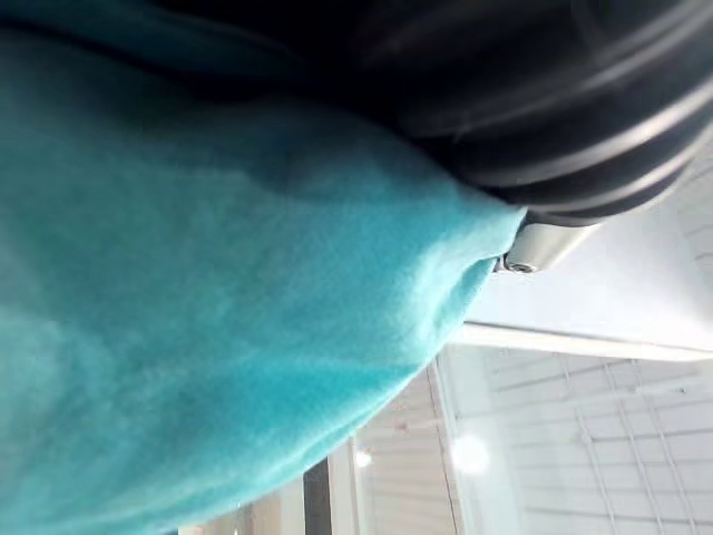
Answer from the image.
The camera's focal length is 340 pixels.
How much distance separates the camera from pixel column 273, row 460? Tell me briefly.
Somewhere near 7.4 cm.
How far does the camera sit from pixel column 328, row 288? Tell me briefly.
6.2 cm.
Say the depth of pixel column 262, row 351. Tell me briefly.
About 6.5 cm from the camera.
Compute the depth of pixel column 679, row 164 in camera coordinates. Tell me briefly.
The camera is 4.9 cm from pixel column 679, row 164.
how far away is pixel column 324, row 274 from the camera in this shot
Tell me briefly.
6.1 cm.
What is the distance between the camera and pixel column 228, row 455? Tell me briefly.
Depth: 6.9 cm.
